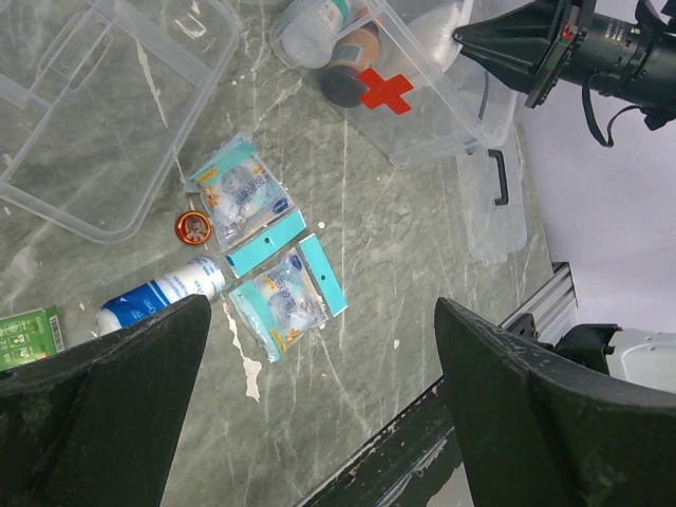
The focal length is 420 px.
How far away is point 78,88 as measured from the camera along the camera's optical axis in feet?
0.885

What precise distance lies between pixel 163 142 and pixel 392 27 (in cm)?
19.6

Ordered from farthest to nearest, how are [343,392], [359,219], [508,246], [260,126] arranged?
[508,246] → [359,219] → [343,392] → [260,126]

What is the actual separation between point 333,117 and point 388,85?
0.228 feet

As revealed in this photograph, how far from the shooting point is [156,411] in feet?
0.351

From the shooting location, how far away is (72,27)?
0.885 feet

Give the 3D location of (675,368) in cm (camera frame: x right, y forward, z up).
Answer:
(34.9, 42.1, -11.5)

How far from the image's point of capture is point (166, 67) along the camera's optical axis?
1.011 ft

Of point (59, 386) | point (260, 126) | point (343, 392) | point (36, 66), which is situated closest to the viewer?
point (59, 386)

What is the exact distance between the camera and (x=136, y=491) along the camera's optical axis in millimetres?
97

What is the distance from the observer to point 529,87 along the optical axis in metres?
0.371

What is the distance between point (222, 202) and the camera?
31.4 cm

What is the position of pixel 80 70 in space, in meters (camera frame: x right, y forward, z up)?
(-0.170, 0.271, 0.124)

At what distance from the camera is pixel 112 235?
0.911 feet

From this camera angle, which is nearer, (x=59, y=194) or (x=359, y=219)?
(x=59, y=194)

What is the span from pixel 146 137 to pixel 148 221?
6.0 centimetres

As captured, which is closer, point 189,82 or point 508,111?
point 189,82

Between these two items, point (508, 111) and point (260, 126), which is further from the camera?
point (508, 111)

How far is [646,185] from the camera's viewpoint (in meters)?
0.647

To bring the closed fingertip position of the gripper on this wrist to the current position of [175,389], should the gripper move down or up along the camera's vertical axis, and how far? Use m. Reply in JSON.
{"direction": "down", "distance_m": 0.020}

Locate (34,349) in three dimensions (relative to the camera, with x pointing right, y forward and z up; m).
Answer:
(-0.170, 0.230, -0.052)

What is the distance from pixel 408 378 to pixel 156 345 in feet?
1.296

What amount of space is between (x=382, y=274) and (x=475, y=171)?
0.791 ft

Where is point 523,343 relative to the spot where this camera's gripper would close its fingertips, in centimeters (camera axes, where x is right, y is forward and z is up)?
(4.4, -5.0, -0.2)

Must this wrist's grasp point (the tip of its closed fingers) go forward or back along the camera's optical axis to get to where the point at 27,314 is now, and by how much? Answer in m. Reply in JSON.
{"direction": "forward", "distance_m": 0.080}

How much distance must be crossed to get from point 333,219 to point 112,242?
20.6 cm

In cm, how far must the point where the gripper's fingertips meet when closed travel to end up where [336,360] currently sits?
26.2
